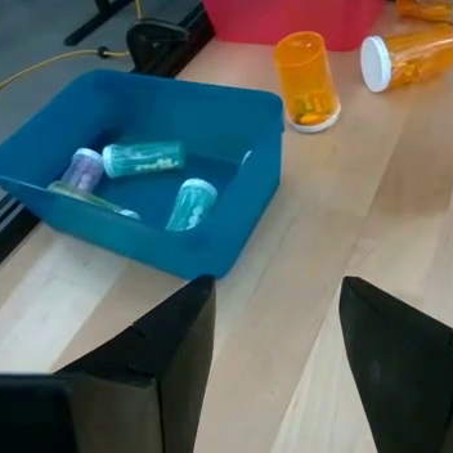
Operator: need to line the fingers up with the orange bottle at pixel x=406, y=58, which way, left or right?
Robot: Right
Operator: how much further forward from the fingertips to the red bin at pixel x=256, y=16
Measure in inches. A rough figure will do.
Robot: 15 inches
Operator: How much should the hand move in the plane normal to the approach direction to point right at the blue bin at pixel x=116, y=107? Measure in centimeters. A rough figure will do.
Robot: 12 centimeters left; 3 centimeters up
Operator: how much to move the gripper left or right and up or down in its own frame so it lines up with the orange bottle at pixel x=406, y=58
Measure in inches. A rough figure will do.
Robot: 5 inches right; 3 inches up
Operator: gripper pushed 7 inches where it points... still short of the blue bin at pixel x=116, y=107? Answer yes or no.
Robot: Yes
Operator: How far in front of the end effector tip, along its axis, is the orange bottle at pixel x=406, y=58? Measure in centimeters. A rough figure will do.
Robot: 27 centimeters
